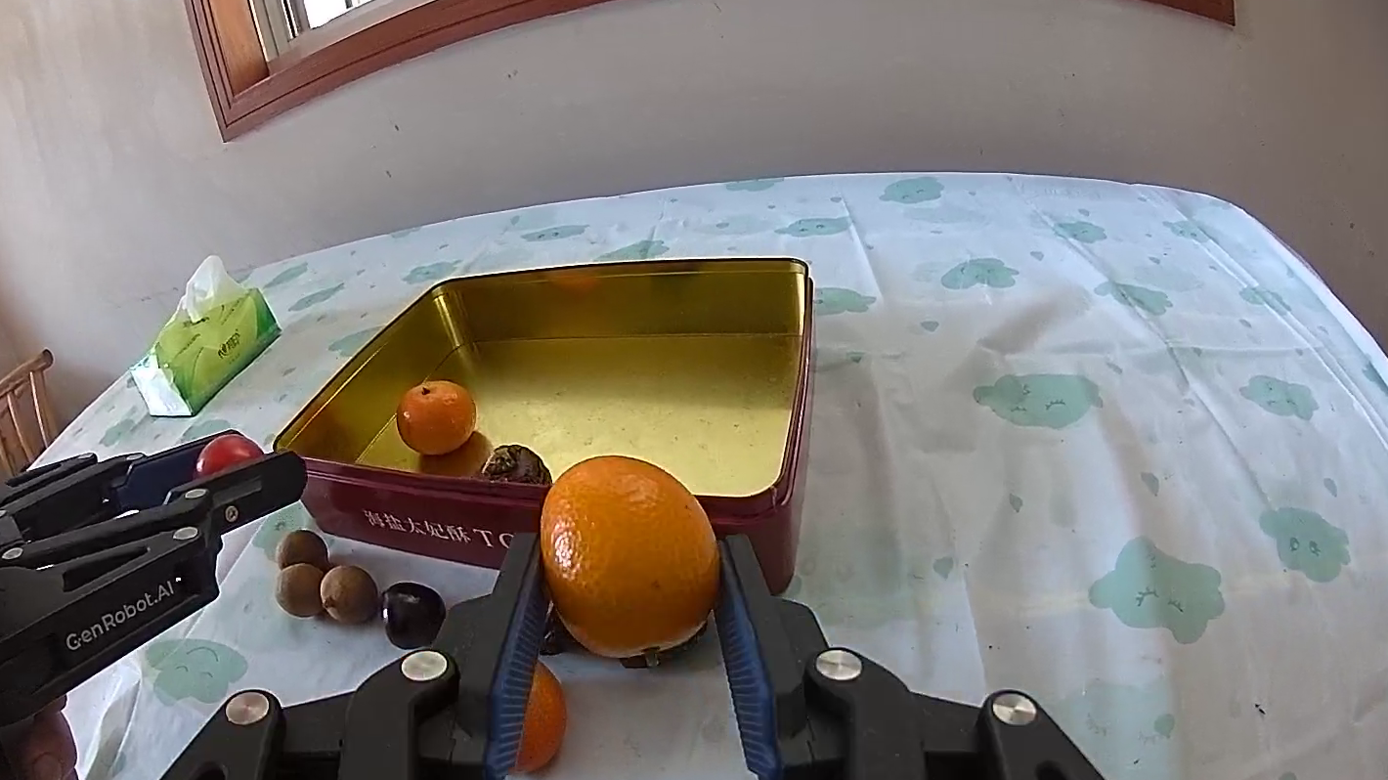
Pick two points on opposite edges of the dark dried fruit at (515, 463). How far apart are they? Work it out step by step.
Real span ≈ 2.6 cm
Edges: (487, 461), (546, 467)
Span in pixels = √((546 - 487)² + (467 - 461)²) = 59 px
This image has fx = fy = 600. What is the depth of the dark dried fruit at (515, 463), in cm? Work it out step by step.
Distance = focal length · real span / span in pixels = 600 · 2.6 / 59 = 26.4 cm
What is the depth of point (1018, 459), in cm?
22.3
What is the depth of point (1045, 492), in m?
0.20
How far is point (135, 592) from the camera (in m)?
0.10
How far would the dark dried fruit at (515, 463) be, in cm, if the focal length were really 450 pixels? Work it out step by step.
Distance = focal length · real span / span in pixels = 450 · 2.6 / 59 = 19.8 cm
